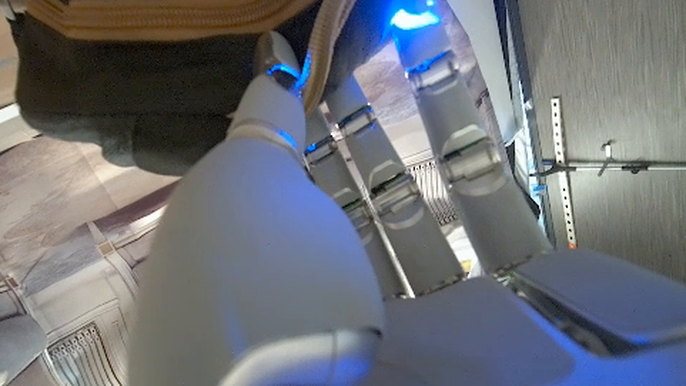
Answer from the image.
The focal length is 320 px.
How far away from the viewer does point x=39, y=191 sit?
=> ~53.9cm
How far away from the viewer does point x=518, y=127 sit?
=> ~203.3cm
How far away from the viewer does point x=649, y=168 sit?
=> ~155.6cm
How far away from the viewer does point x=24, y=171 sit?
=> ~52.2cm
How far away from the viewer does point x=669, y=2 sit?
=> ~133.7cm
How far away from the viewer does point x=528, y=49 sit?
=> ~183.5cm
